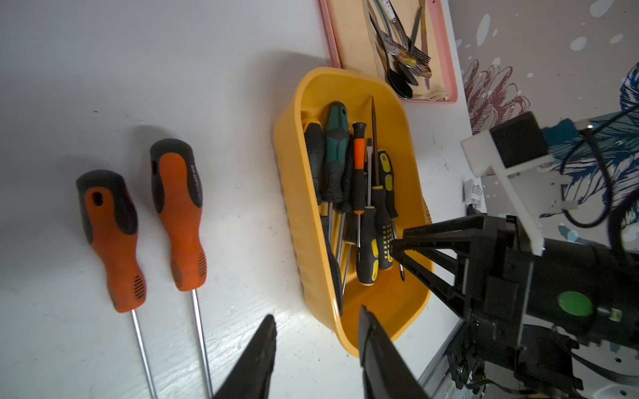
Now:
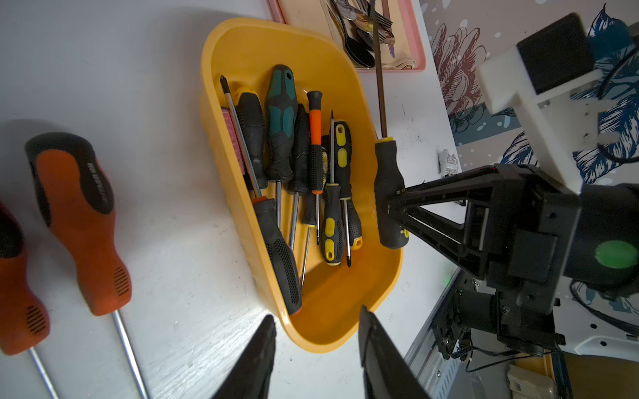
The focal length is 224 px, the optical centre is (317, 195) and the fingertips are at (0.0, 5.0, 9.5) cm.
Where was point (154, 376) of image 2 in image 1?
[212, 351]
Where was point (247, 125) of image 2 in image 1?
[311, 151]
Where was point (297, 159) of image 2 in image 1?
[346, 183]
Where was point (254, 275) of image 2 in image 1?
[302, 279]
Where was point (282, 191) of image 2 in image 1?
[332, 210]
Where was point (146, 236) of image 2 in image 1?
[217, 230]
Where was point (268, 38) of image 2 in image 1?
[334, 77]
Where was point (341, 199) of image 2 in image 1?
[378, 222]
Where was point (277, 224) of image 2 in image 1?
[328, 239]
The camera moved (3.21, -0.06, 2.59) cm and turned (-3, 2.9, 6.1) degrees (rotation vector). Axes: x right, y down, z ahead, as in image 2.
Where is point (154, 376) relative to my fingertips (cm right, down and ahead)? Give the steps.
In image 1: (212, 351)
Lens distortion: small
Corrected for the turn = (212, 351) rotated by (3, -2.9, -6.1) degrees = (218, 348)
Disparity in x = 218 - 154 = 64 px
Pixels from centre = 218 - 317 = -99 px
Depth = (focal length · move right - pixels from centre · move ahead) / disparity = (224 · 3.21 - (-99) · 2.59) / 64 = (719.04 - (-256.41)) / 64 = 975.45 / 64 = 15.2 cm
Right of the camera ≈ -11.1 cm
Down from the camera ≈ 11.5 cm
Offset = (right, down, depth) - fingertips = (-11.1, 11.5, 15.2) - (0.0, 5.0, 9.5) = (-11.1, 6.5, 5.7) cm
Between the fingers? no
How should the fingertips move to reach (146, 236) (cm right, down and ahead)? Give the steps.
In image 1: (217, 230)
Lens distortion: small
Corrected for the turn = (217, 230) rotated by (3, -2.9, -6.1) degrees = (208, 230)
Disparity in x = 208 - 146 = 62 px
Pixels from centre = 208 - 317 = -109 px
Depth = (focal length · move right - pixels from centre · move ahead) / disparity = (224 · 3.21 - (-109) · 2.59) / 62 = (719.04 - (-282.31)) / 62 = 1001.35 / 62 = 16.2 cm
Right of the camera = (x - centre x) · depth / focal length = (146 - 317) · 16.2 / 224 = -12.4 cm
Down from the camera = (y - centre y) · depth / focal length = (236 - 195) · 16.2 / 224 = 3.0 cm
Offset = (right, down, depth) - fingertips = (-12.4, 3.0, 16.2) - (0.0, 5.0, 9.5) = (-12.4, -2.0, 6.7) cm
Between the fingers? no
